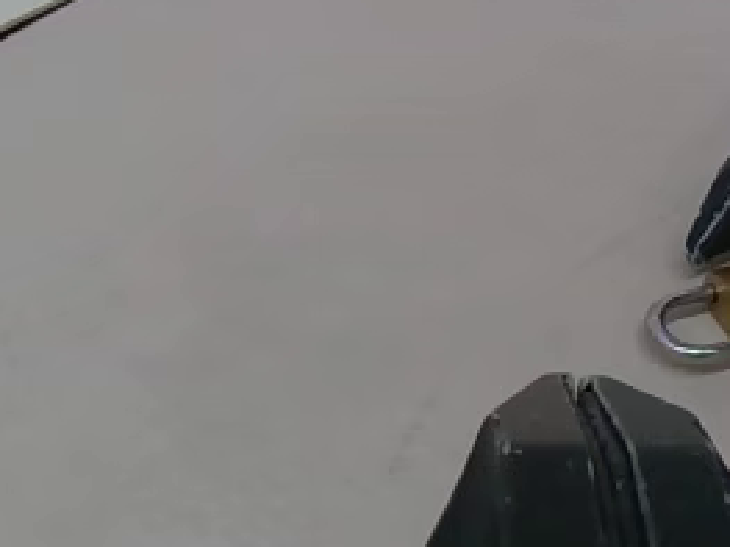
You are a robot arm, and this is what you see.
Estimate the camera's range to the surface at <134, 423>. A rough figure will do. 19 cm
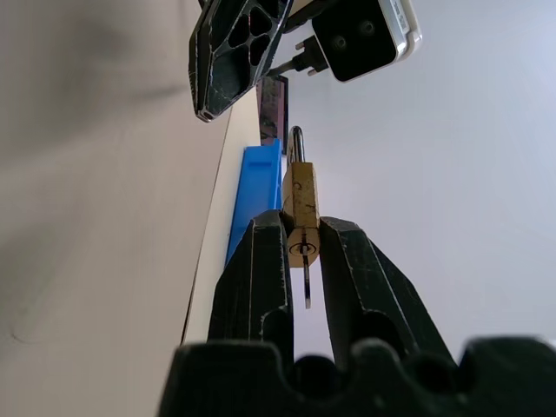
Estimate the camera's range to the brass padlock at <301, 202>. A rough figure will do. 10 cm
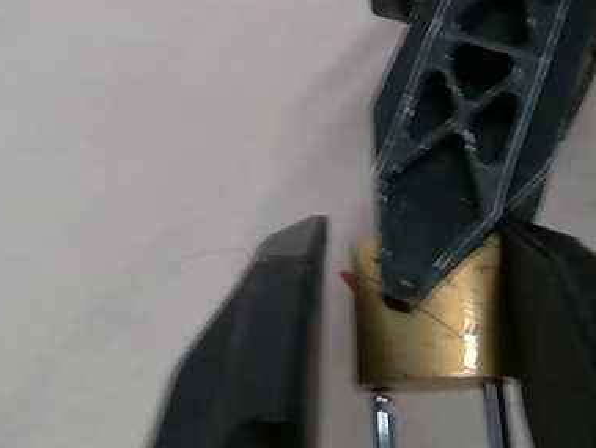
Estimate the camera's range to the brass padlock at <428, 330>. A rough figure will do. 9 cm
